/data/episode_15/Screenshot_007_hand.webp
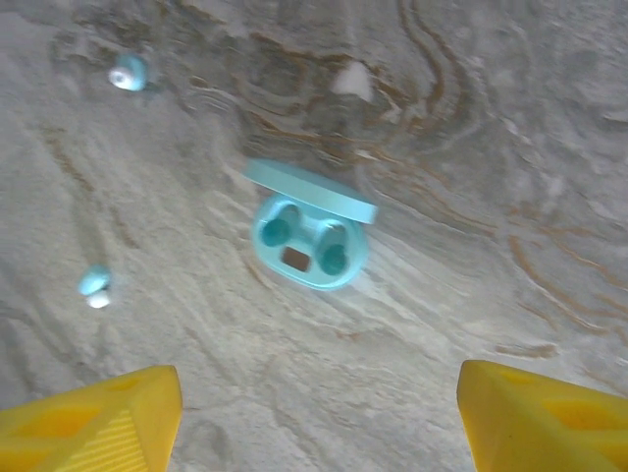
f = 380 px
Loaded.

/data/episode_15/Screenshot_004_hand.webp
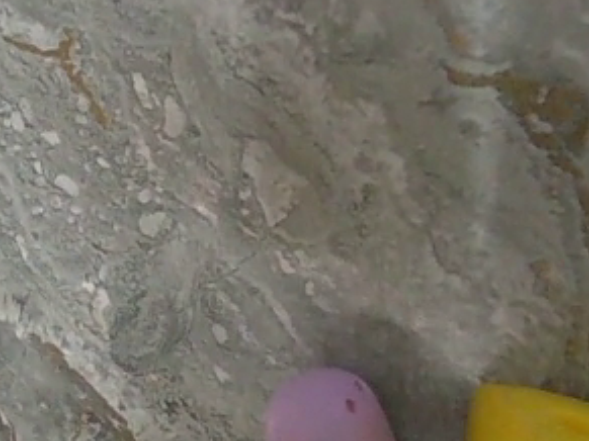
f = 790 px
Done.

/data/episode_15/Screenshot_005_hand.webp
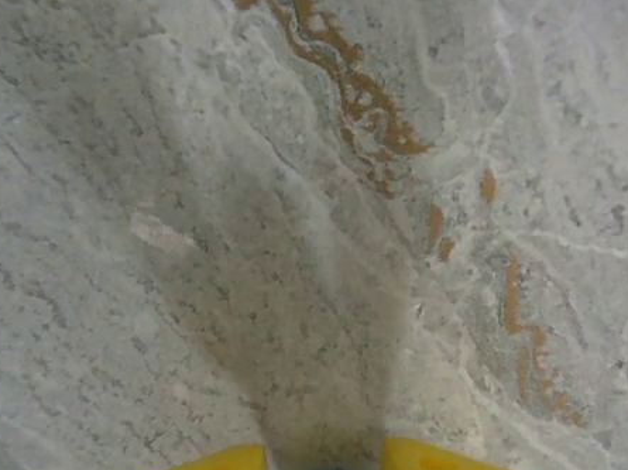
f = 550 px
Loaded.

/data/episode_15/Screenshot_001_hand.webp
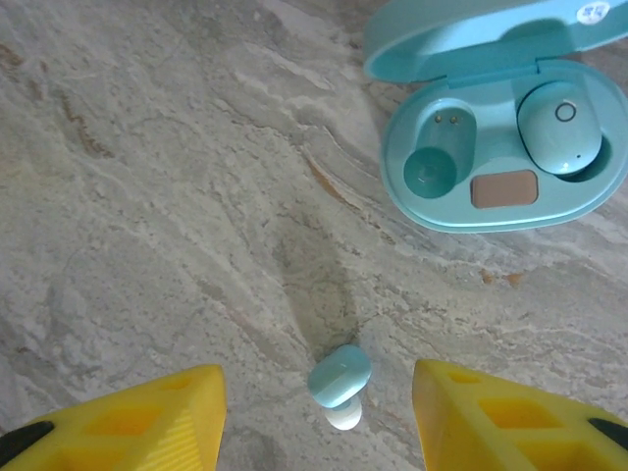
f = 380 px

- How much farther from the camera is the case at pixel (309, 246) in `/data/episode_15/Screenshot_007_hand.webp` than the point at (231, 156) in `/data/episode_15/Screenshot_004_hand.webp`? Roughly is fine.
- 8 cm
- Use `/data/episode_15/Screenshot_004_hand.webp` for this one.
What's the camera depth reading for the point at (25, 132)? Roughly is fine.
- 12 cm
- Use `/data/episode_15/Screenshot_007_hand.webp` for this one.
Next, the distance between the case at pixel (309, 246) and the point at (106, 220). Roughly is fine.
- 15 cm
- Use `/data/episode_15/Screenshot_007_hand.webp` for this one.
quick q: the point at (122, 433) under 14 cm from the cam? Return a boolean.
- true
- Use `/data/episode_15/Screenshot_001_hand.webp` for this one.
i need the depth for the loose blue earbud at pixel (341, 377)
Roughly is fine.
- 12 cm
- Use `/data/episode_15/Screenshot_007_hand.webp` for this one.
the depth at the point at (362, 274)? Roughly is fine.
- 19 cm
